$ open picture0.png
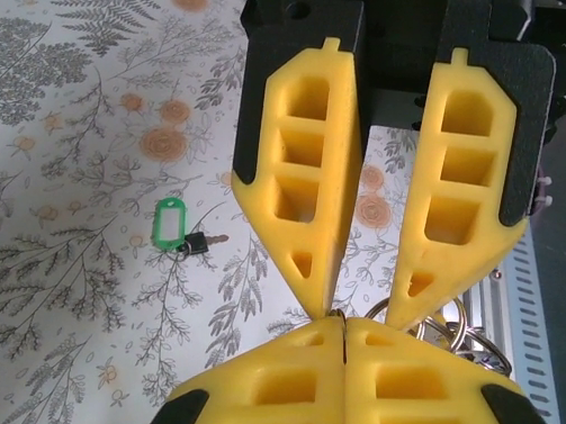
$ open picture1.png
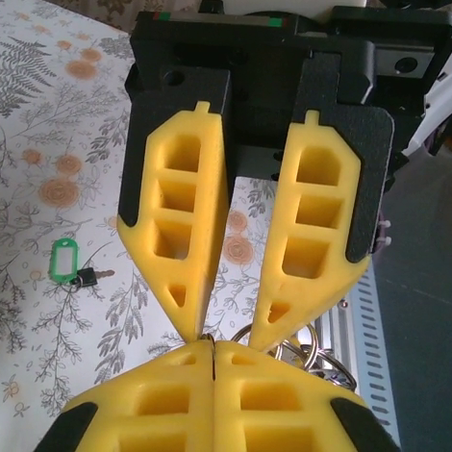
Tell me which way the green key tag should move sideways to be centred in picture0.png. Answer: Right.
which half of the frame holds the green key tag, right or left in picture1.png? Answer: Left.
